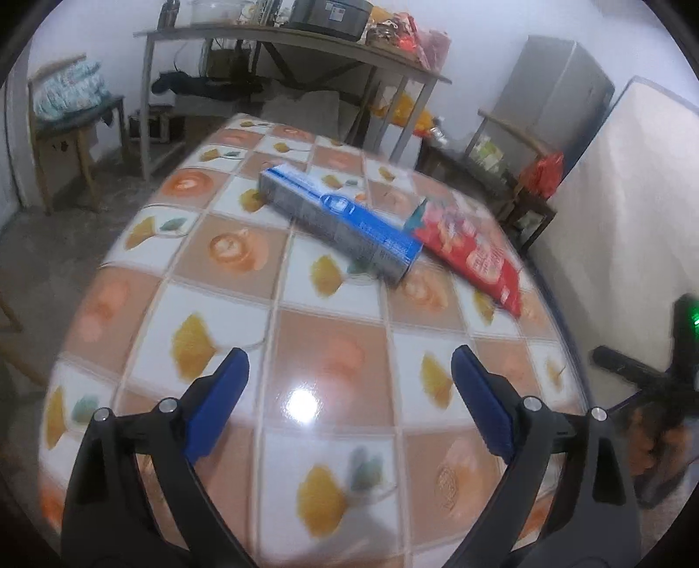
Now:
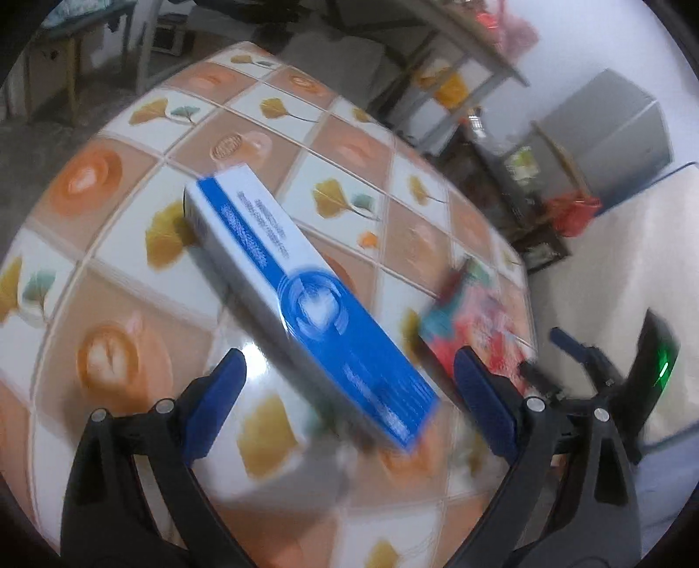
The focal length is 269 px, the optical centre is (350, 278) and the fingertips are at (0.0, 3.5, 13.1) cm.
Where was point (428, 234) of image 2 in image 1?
[399, 193]
